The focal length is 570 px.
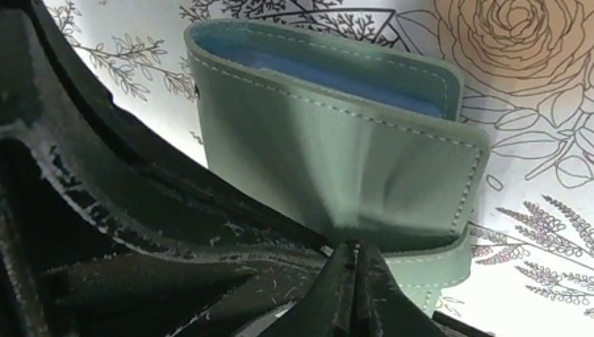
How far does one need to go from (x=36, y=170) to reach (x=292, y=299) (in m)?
0.099

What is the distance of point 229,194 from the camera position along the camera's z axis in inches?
5.55

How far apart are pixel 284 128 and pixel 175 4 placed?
5.1cm

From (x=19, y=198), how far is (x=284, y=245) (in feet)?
0.242

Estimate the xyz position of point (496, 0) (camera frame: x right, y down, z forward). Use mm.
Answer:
(43, -36, 119)

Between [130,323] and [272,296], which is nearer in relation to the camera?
[130,323]

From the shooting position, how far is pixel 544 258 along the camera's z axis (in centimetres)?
15.3

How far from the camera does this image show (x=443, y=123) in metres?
0.128

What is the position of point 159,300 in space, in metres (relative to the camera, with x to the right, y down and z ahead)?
(-0.030, 0.030, 0.130)

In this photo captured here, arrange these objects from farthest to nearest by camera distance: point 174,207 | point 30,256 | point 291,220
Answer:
1. point 291,220
2. point 174,207
3. point 30,256

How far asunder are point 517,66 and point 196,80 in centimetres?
8.1

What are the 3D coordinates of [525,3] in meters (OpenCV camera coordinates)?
(0.048, -0.035, 0.116)

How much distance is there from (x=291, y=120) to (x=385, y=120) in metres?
0.024

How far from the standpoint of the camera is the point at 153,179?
0.380 ft

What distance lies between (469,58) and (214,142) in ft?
0.236

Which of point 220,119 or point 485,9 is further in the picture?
point 220,119

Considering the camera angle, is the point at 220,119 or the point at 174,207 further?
the point at 220,119

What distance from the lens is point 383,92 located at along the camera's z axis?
0.456 feet

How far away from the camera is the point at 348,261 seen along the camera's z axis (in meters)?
0.131

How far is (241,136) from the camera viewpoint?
15.3 cm

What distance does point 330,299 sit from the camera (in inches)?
4.08

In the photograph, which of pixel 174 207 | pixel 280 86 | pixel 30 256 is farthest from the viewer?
pixel 280 86

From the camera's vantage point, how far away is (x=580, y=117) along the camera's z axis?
12.5 cm
